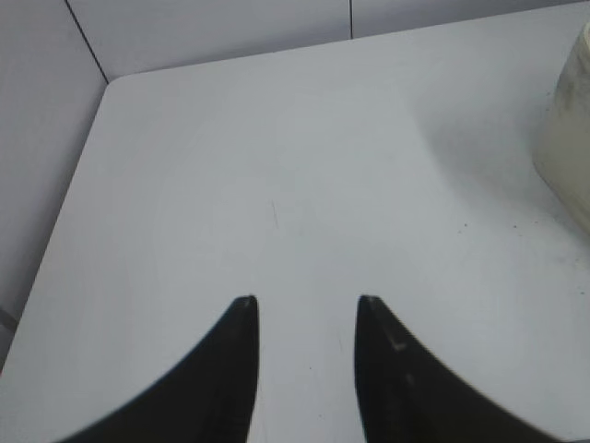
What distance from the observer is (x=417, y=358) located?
86 mm

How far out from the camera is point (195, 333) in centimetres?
39.0

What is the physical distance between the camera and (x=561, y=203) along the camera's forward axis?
1.404 feet

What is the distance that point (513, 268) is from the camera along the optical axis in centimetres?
39.2

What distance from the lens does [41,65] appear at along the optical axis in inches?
21.69

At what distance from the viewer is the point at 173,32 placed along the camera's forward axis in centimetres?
66.8

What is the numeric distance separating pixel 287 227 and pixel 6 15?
15.12 inches

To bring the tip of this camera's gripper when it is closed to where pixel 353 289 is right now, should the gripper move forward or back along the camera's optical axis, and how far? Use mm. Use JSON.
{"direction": "forward", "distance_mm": 277}

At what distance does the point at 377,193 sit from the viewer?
0.468 metres

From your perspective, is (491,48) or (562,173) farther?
(491,48)

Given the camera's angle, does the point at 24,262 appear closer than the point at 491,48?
Yes

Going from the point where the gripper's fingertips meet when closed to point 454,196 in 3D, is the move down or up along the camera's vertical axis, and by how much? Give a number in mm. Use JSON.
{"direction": "up", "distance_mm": 46}

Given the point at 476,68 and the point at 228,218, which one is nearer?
the point at 228,218

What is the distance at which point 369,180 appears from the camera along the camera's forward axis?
1.578 feet

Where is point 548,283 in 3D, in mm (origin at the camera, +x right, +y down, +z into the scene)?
(210, 64, 378)

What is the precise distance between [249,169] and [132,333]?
0.702 ft

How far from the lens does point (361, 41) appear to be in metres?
0.670

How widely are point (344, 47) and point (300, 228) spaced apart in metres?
0.339

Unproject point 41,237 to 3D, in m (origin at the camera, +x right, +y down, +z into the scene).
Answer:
(-0.284, 0.035, 0.513)

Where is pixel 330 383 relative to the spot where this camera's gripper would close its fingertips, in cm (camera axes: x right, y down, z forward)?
(2.4, 9.9, 22.6)

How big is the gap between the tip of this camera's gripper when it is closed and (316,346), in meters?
0.259

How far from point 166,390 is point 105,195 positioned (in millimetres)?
491

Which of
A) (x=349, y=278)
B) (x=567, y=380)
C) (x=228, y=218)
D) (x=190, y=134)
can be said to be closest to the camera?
(x=567, y=380)

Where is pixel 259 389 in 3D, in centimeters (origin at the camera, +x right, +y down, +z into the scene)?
(-2.7, 14.1, 35.0)

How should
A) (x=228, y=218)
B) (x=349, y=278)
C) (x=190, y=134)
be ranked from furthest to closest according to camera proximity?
(x=190, y=134), (x=228, y=218), (x=349, y=278)

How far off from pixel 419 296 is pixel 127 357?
25.1 centimetres

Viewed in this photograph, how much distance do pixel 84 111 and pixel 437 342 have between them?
547mm
